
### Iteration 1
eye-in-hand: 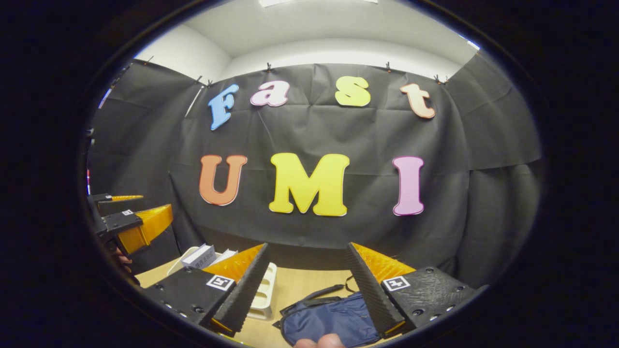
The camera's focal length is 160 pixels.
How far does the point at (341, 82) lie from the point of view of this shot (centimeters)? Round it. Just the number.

68

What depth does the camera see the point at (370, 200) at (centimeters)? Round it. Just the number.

65

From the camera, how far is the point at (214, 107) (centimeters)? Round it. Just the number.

80


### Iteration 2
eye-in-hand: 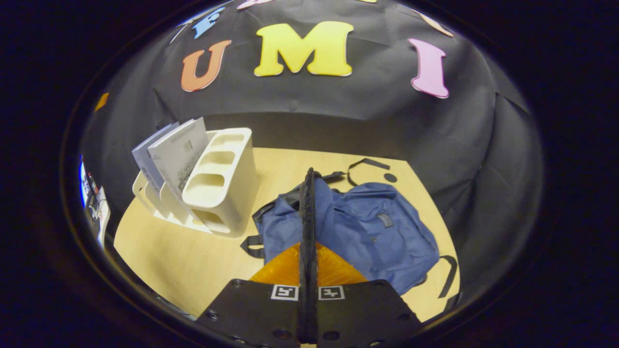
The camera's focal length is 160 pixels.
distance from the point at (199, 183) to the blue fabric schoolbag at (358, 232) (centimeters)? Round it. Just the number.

36

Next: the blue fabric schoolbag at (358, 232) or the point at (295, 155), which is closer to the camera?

blue fabric schoolbag at (358, 232)

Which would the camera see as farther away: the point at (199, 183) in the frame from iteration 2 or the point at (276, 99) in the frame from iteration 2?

point at (276, 99) in the frame from iteration 2


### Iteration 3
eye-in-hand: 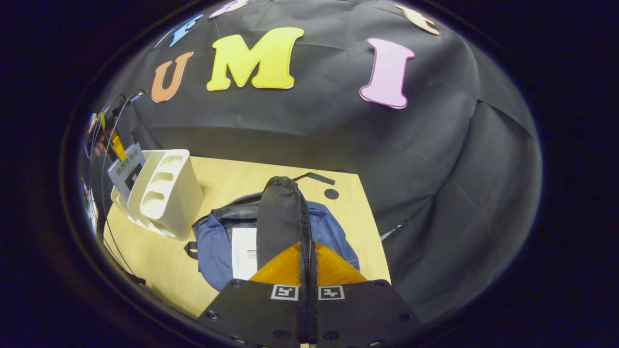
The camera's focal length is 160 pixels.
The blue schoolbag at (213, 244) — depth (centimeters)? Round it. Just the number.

32

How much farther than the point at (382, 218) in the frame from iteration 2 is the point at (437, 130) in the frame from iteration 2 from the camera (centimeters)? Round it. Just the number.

10


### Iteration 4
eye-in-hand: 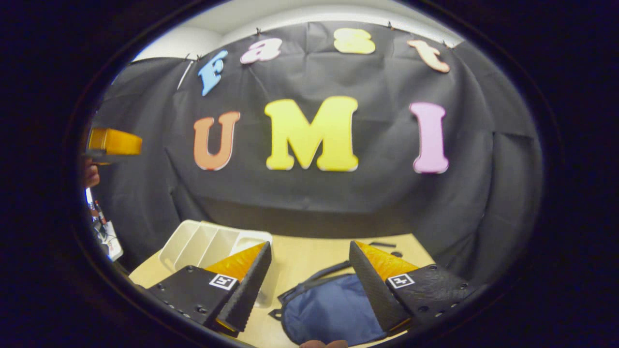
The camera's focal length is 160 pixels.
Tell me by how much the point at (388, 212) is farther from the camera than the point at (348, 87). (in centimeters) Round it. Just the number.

10

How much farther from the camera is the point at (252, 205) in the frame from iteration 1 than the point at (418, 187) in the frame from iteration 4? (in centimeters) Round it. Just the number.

24

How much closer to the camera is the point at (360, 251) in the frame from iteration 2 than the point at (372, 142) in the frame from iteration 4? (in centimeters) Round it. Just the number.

23

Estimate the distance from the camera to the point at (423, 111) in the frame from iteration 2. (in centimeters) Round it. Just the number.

41

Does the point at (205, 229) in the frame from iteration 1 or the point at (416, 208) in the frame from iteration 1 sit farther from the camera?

point at (205, 229) in the frame from iteration 1

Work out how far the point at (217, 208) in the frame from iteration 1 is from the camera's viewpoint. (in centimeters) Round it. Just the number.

76

